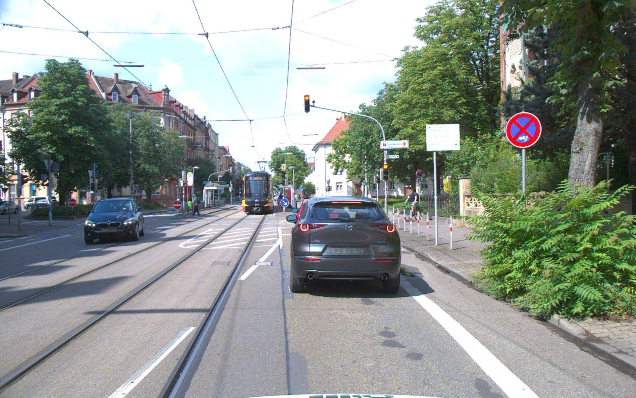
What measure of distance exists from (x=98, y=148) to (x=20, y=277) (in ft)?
131

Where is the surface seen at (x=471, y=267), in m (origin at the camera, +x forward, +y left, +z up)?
(12.01, -3.34, -1.54)

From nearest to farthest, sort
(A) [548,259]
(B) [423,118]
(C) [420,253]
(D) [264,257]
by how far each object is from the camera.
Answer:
1. (A) [548,259]
2. (D) [264,257]
3. (C) [420,253]
4. (B) [423,118]

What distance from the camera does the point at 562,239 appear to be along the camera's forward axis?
7566mm

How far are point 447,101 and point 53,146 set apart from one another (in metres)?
33.3

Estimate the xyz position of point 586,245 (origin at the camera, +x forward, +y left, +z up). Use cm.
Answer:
(689, -339, -61)

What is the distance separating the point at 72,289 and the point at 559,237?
788 centimetres

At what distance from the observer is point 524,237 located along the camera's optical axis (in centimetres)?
839

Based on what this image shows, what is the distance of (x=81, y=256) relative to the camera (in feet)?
47.7

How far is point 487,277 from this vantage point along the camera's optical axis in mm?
9889

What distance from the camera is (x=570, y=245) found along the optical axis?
718 cm

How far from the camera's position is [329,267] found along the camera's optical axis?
26.4 ft

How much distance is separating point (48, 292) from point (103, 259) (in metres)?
4.85

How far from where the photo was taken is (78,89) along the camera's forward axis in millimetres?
47697

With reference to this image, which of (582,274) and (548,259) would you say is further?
(548,259)

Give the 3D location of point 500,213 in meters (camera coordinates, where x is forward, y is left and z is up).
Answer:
(9.14, -3.03, -0.28)

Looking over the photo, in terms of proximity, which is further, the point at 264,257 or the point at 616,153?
the point at 616,153

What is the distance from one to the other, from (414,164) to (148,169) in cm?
3241

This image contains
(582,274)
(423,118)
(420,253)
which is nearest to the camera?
(582,274)

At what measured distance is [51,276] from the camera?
10.8 metres

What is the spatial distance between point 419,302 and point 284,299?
6.64 feet

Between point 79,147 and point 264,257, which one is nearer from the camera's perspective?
point 264,257

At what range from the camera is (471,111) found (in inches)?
1413
